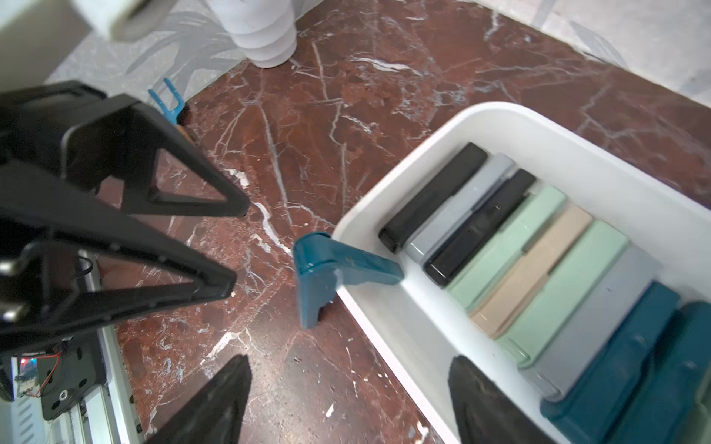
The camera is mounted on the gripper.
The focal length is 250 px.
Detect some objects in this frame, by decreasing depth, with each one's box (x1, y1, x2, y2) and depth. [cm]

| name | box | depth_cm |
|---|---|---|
| white ribbed pot | [208, 0, 297, 68] | 38.1 |
| gray plastic clip | [405, 154, 515, 265] | 26.0 |
| white plastic tray | [333, 102, 711, 444] | 25.3 |
| light green plastic clip | [446, 186, 566, 313] | 23.5 |
| beige plastic clip | [470, 206, 592, 339] | 22.3 |
| light green plastic clip | [497, 220, 628, 368] | 21.9 |
| gray plastic clip | [520, 245, 661, 401] | 20.0 |
| dark teal plastic clip | [293, 232, 404, 329] | 16.3 |

